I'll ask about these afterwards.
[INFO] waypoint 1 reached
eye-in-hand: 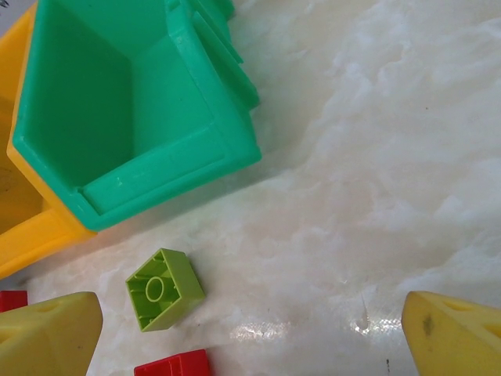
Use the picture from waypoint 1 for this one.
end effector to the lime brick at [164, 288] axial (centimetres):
5.5
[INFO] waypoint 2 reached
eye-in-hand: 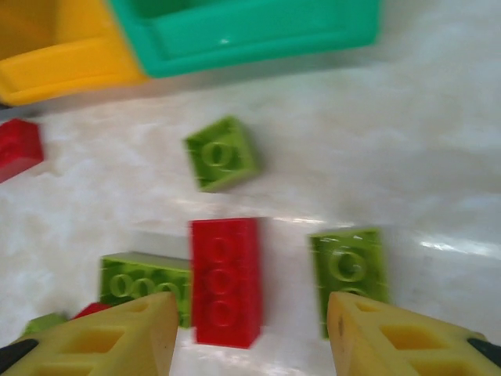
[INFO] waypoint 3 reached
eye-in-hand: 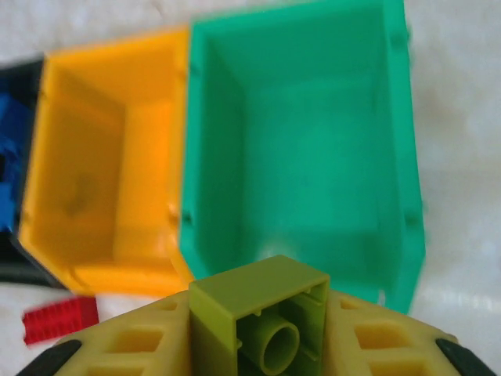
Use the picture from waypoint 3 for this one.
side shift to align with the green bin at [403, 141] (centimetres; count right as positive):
+7.1
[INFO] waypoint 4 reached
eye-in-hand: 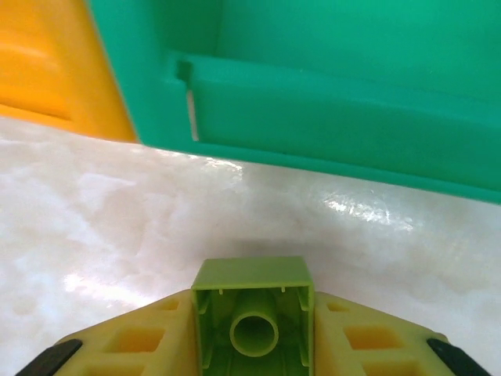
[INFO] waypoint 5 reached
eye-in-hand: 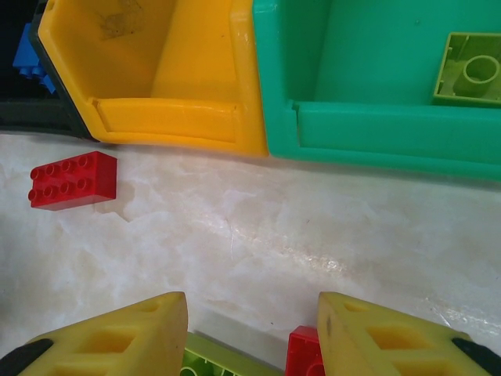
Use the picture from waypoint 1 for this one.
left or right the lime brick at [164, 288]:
left
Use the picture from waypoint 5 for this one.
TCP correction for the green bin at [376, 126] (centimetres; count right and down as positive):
+5.1, -4.2
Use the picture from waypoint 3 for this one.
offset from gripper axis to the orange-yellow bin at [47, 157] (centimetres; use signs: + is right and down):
-14.5, +0.0
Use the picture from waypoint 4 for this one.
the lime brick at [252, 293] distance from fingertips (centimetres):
0.8
